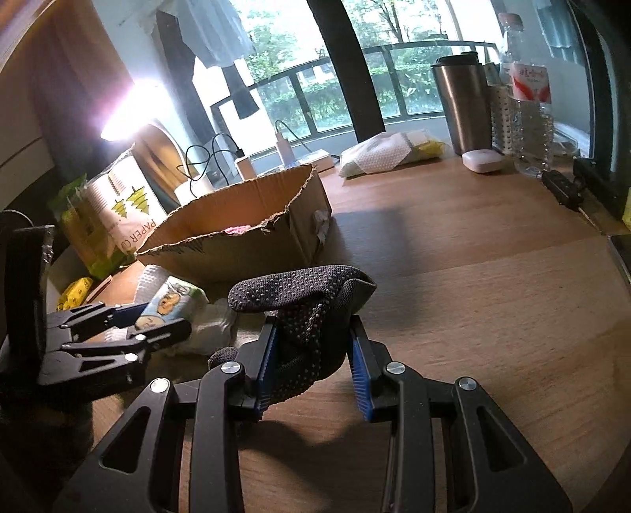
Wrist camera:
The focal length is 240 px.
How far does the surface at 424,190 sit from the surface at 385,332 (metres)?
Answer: 0.202 metres
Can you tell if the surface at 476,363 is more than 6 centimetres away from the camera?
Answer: yep
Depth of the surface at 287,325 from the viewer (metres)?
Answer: 0.108 metres
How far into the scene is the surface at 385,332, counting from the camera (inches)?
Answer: 6.2 inches
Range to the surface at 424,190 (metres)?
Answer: 0.275 metres
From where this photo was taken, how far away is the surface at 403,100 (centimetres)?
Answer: 156.9 centimetres
